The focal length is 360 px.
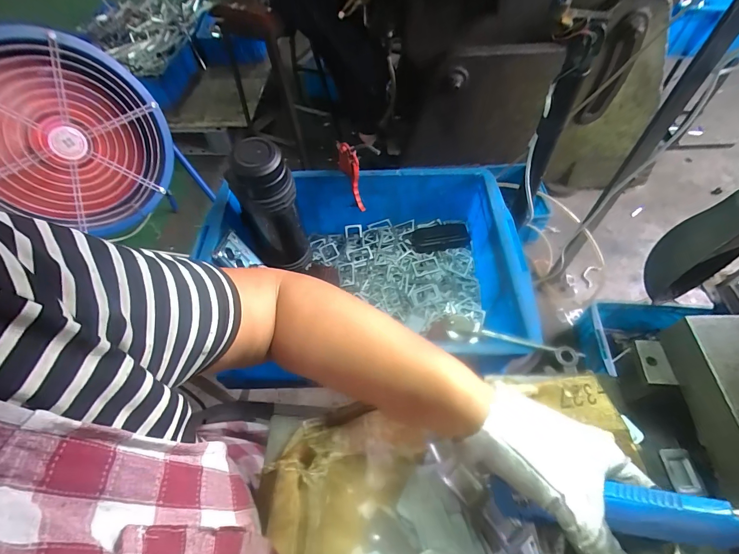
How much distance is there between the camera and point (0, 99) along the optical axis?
668mm

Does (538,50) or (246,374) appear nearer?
(246,374)

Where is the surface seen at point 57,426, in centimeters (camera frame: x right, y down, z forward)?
(-14.1, 6.7, 16.2)

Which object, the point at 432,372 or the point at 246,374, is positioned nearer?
the point at 432,372

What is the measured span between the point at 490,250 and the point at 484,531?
457 mm

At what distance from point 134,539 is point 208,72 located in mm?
1746

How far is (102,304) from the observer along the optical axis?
7.54 inches

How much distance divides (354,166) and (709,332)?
49.1 cm

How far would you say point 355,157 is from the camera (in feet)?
1.937

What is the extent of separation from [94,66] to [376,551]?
0.970m

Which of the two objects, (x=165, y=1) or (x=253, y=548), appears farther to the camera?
(x=165, y=1)

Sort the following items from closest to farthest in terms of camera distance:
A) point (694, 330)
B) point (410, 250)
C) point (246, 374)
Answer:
point (694, 330)
point (246, 374)
point (410, 250)

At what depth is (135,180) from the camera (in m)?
0.885

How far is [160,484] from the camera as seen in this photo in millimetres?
197

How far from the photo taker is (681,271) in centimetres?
44.4

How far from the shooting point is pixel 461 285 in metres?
0.671

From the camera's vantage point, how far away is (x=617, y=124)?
1.390 m

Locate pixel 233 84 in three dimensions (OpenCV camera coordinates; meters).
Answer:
(-0.567, -0.801, 1.497)

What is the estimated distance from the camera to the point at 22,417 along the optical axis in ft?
0.503

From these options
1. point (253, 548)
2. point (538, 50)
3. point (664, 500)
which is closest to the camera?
point (664, 500)

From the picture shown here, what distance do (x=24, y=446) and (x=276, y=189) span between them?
40.7cm

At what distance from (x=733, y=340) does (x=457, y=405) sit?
0.240 m

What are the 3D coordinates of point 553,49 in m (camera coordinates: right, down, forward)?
(0.611, -0.755, 1.196)
